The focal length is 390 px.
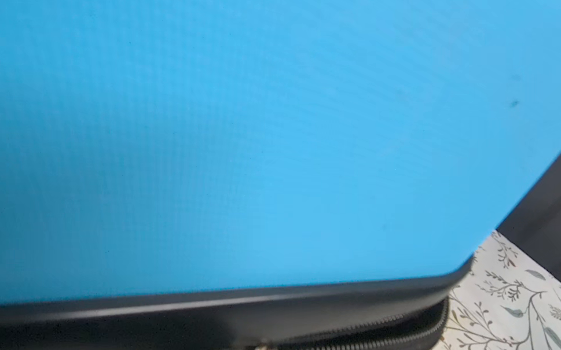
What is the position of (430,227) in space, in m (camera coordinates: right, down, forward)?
(0.033, 0.011, 0.087)

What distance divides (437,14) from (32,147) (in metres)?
0.057

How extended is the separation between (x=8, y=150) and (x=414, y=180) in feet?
0.215

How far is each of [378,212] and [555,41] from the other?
3.9cm

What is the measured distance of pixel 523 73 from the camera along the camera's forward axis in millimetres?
71

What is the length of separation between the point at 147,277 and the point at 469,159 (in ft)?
0.210

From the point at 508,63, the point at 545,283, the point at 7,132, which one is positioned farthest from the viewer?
the point at 545,283

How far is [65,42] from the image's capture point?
0.045 m

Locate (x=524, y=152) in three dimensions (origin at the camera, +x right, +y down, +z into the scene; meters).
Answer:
(0.050, -0.004, 0.083)

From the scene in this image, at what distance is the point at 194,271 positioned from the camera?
0.224 feet

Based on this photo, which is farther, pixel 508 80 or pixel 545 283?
pixel 545 283

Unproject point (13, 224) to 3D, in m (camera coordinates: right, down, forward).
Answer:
(-0.037, 0.006, 0.051)

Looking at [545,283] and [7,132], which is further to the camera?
[545,283]

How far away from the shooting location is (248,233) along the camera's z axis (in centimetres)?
6.7

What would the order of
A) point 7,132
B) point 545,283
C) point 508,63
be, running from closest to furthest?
point 7,132 → point 508,63 → point 545,283

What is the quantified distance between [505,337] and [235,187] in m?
0.368

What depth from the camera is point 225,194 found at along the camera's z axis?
0.201 ft

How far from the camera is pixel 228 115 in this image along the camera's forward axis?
5.5 centimetres

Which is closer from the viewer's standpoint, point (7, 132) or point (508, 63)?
point (7, 132)

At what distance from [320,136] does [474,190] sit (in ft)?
0.140

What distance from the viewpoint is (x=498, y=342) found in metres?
0.328

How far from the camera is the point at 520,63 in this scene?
2.75 inches

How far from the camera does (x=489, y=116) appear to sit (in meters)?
0.074
